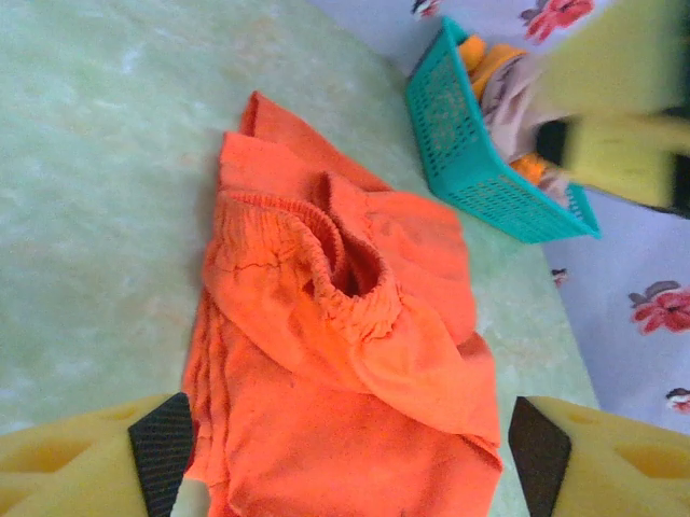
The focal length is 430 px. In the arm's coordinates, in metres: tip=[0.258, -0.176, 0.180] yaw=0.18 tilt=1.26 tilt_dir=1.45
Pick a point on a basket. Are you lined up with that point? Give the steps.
Basket: at (466, 171)
Going straight down, the gripper lands at: (107, 474)
Error right in the image: about 0.265 m
Error up in the image: about 0.347 m
Image right, in the arm's axes = (cos(yaw), sin(yaw)) = (cos(0.18), sin(0.18)) = (0.984, 0.179)
Image up, in the arm's axes = (-sin(yaw), cos(yaw)) = (-0.179, 0.984)
Move = error right * image right + error up * image up = 0.265 * (0.984, 0.179) + 0.347 * (-0.179, 0.984) = (0.199, 0.389) m
New position = tip + move = (0.258, -0.176) + (0.199, 0.389) = (0.457, 0.213) m
Distance to move = sqrt(0.199^2 + 0.389^2) = 0.437 m
Lined up (within 0.02 m)? 0.437 >= 0.02, so no
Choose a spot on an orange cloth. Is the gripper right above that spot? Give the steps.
Orange cloth: at (339, 382)
Going straight down, the gripper lands at: (107, 474)
Error right in the image: about 0.112 m
Error up in the image: about 0.065 m
Image right, in the arm's axes = (cos(yaw), sin(yaw)) = (cos(0.18), sin(0.18)) = (0.984, 0.179)
Image up, in the arm's axes = (-sin(yaw), cos(yaw)) = (-0.179, 0.984)
Move = error right * image right + error up * image up = 0.112 * (0.984, 0.179) + 0.065 * (-0.179, 0.984) = (0.099, 0.084) m
New position = tip + move = (0.258, -0.176) + (0.099, 0.084) = (0.357, -0.092) m
Distance to move = sqrt(0.099^2 + 0.084^2) = 0.130 m
Lined up (within 0.02 m)? 0.130 >= 0.02, so no
